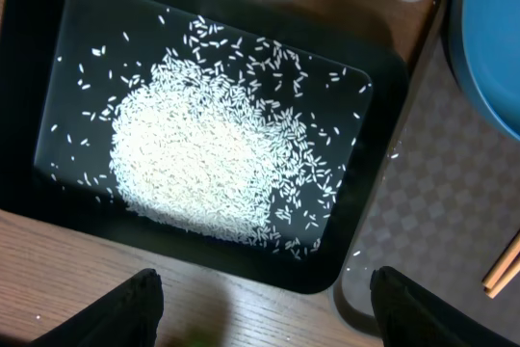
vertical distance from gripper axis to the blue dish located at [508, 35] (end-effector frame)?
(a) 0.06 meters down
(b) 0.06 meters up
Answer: (b)
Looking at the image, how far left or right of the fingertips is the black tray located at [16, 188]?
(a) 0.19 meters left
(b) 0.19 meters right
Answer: (a)
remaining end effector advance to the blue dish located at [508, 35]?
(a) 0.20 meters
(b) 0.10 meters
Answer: (a)
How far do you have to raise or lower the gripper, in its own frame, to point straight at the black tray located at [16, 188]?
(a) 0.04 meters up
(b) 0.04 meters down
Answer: (b)
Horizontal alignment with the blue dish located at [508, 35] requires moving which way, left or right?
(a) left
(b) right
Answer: (b)
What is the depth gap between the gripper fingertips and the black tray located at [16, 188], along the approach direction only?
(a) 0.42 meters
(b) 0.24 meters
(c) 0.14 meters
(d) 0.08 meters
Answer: (c)
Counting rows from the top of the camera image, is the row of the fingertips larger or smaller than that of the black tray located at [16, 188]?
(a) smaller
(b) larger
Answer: (b)
